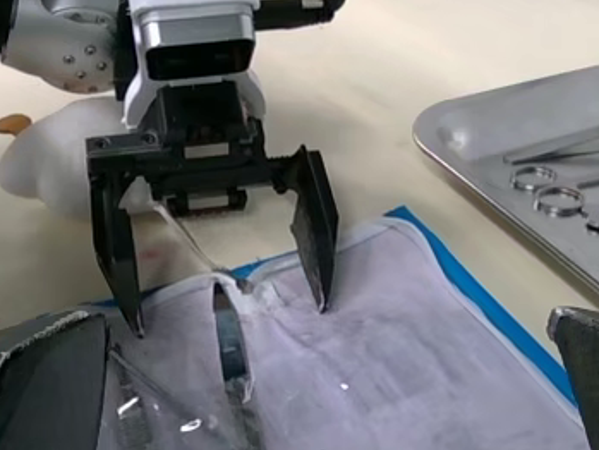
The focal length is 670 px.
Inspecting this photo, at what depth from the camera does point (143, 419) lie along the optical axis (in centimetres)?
24.0

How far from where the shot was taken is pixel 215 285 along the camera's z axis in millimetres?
299

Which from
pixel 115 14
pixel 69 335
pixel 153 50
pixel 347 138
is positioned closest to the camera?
pixel 69 335

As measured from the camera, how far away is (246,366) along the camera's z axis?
0.261m

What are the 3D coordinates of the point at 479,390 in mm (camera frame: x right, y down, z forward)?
(68, 63, 253)

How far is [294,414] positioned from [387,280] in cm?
8.6

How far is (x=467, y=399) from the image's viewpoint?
0.818 ft

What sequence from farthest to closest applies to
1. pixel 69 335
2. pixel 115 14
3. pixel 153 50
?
pixel 115 14, pixel 153 50, pixel 69 335

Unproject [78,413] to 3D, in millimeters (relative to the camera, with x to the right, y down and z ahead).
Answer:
(-29, 24, 84)

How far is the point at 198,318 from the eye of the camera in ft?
0.934

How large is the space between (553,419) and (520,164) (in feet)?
0.627

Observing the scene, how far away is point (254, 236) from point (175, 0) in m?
0.124

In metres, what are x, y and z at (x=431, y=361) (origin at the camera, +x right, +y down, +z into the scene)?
(0.052, 0.054, 0.264)

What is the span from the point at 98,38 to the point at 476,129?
21.9 cm

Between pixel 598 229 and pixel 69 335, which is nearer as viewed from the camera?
pixel 69 335

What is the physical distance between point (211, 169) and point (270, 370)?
0.300ft

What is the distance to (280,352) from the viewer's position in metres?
0.267

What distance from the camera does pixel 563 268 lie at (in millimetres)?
312

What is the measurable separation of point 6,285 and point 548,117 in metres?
0.324

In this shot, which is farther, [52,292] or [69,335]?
[52,292]

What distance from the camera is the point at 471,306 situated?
289 mm

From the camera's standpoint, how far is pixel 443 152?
0.378 metres
